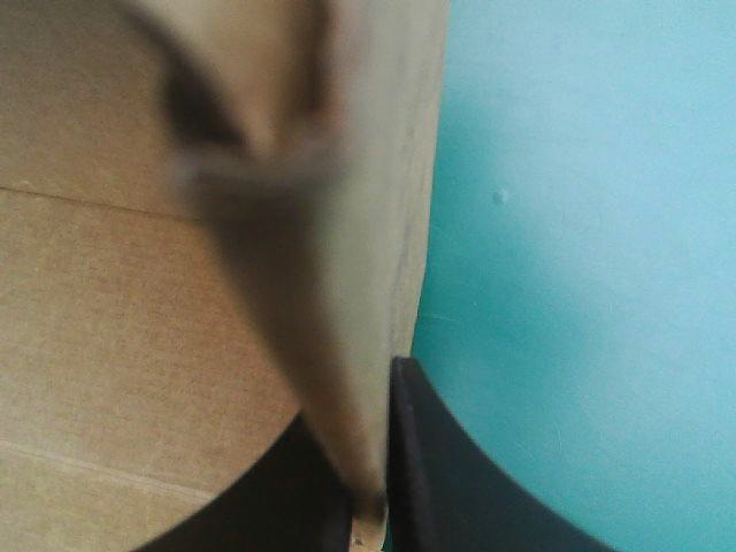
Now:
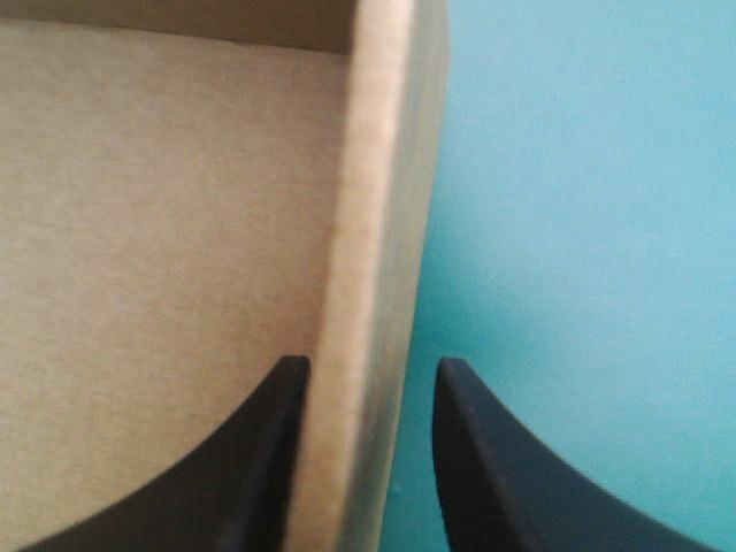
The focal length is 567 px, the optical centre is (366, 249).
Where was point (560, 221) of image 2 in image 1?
out of view
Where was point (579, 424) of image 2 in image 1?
[686, 143]
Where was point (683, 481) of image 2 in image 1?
out of view
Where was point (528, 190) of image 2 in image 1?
out of view
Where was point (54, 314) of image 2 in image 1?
out of view
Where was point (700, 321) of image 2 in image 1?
out of view
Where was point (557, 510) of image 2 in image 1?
on the gripper
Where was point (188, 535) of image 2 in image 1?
on the gripper
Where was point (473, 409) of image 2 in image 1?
on the gripper
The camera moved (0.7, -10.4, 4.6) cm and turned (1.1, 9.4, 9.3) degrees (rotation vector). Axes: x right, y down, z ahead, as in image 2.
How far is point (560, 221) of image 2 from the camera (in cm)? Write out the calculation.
In image 1: out of view, so can't triangulate
Depth by eye ~ 17.4 cm
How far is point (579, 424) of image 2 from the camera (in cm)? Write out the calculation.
In image 1: (686, 143)
Lens distortion: small
Corrected for the turn = (686, 143) rotated by (-1.1, -9.4, -9.3) degrees = (554, 122)
Parallax in y = 122 - 424 = -302 px
Pixels from centre = 122 - 249 = -127 px
Depth = (focal length * move down - pixels from centre * move ahead) / parallax = (567 * (-10.4) - (-127) * 4.6) / (-302) = (-5896.8 - (-584.2)) / (-302) = -5312.6 / (-302) = 17.6 cm
